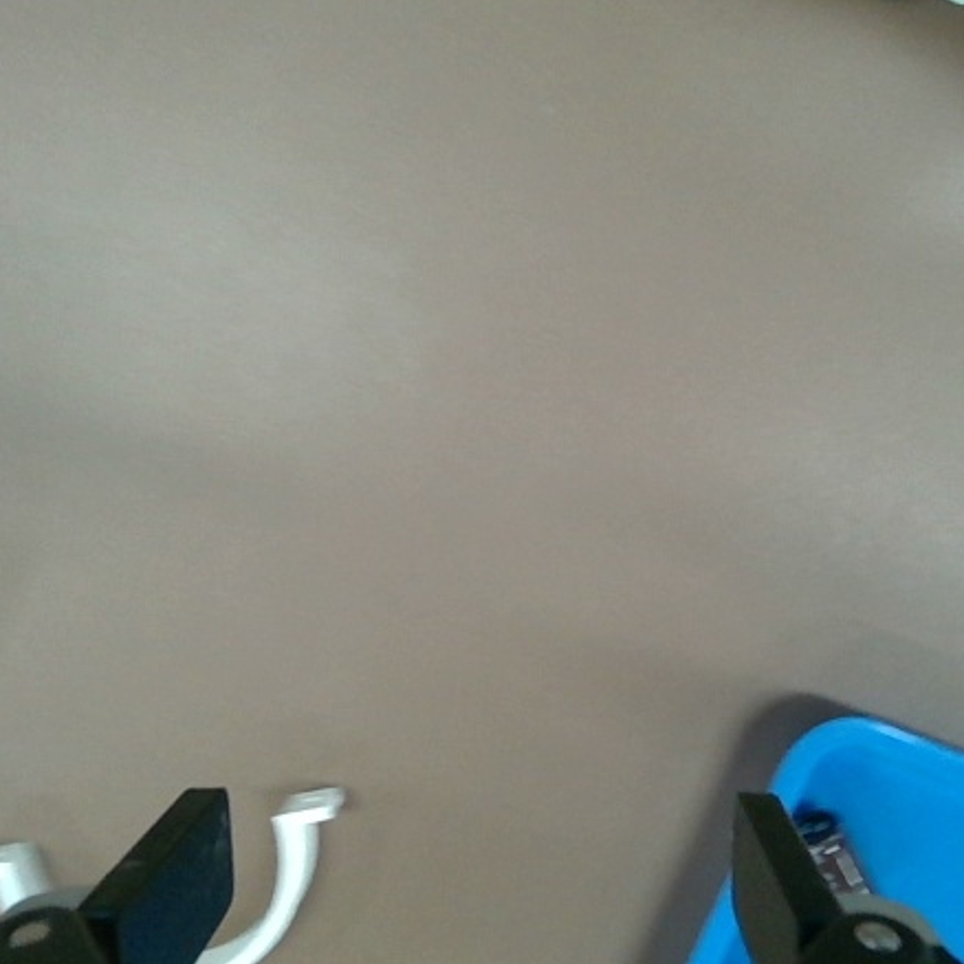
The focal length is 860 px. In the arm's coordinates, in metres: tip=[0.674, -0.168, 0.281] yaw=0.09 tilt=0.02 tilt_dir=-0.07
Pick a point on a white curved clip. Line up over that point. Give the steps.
White curved clip: pixel (12, 868)
Where the gripper would land: (504, 585)
Error right in the picture ≈ -0.262 m
Error up in the picture ≈ -0.143 m
Picture right, in the arm's axes = (cos(yaw), sin(yaw)) = (cos(0.09), sin(0.09)) = (0.996, 0.090)
Picture up, in the arm's axes = (-sin(yaw), cos(yaw)) = (-0.090, 0.996)
Move = error right · picture right + error up · picture up = -0.262 · (0.996, 0.090) + (-0.143) · (-0.090, 0.996) = (-0.248, -0.166) m
Goal = tip + move = (0.674, -0.168) + (-0.248, -0.166) = (0.426, -0.334) m
Length of the move = √((-0.248)² + (-0.166)²) = 0.298 m
Already lined up (within 0.02 m)? 0.298 ≥ 0.02, so no
